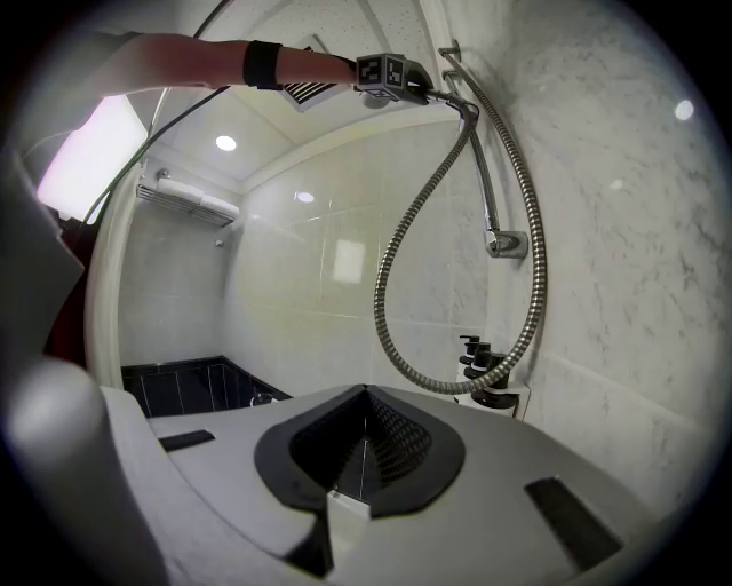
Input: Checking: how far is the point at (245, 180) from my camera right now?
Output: 37.3 in
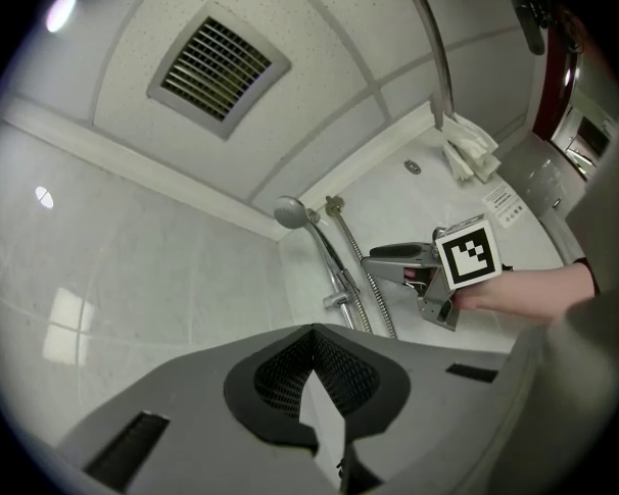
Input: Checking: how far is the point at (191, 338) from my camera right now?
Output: 10.4 in
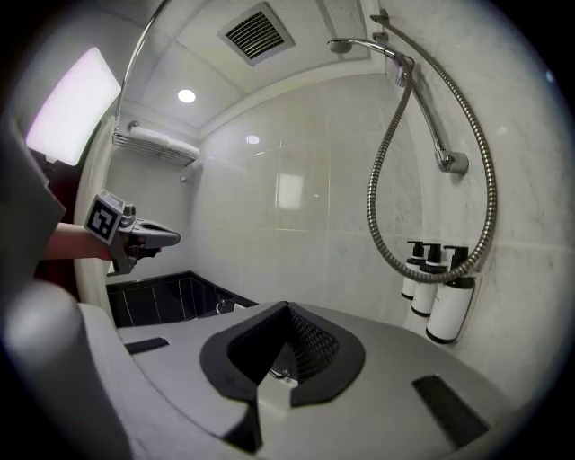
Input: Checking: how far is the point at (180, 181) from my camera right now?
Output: 36.1 in
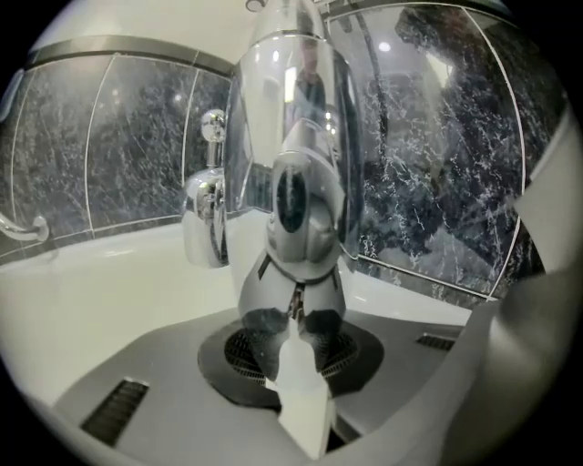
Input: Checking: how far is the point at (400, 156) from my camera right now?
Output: 4.2 in
